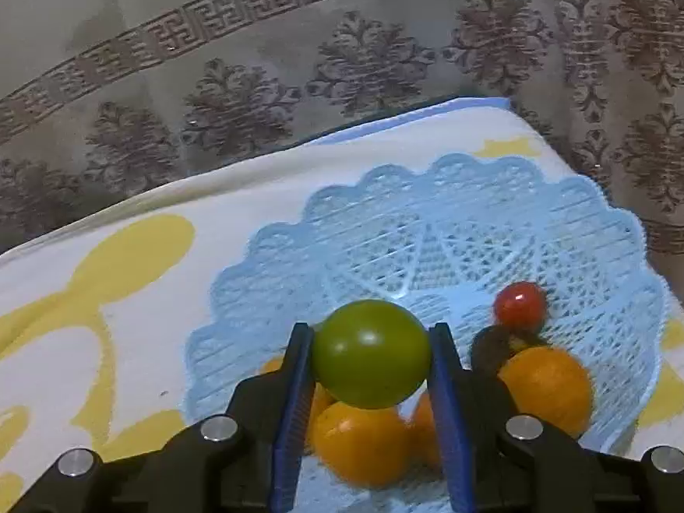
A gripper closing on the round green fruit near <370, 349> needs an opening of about three centimetres.
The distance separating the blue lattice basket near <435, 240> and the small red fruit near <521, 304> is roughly eight centimetres.
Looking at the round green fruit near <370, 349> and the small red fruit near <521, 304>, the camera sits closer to the round green fruit.
